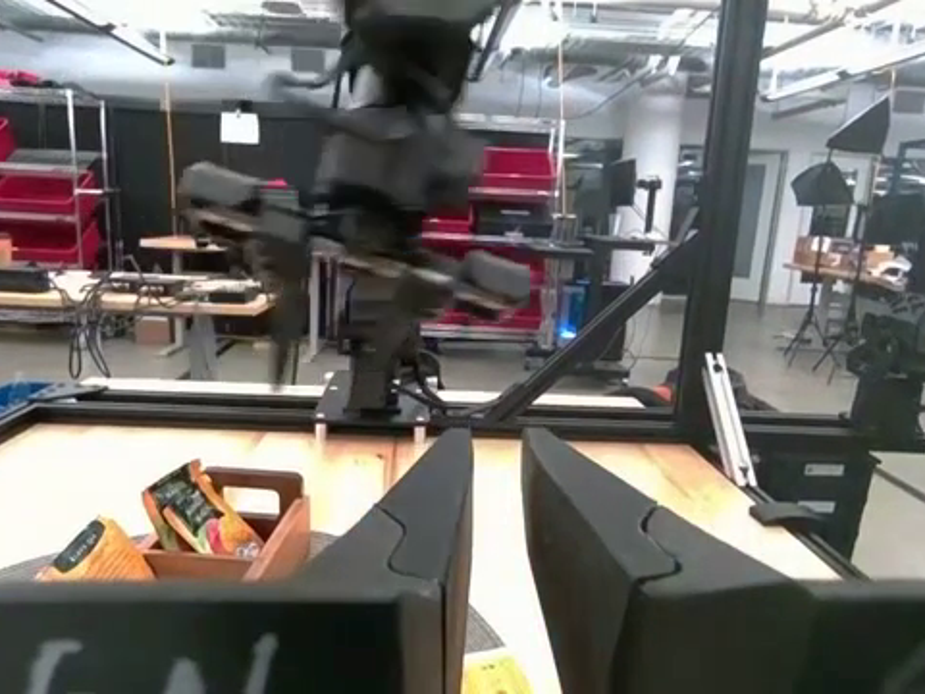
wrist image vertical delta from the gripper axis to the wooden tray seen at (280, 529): 17.0 centimeters down
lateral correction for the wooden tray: 10.7 centimeters left
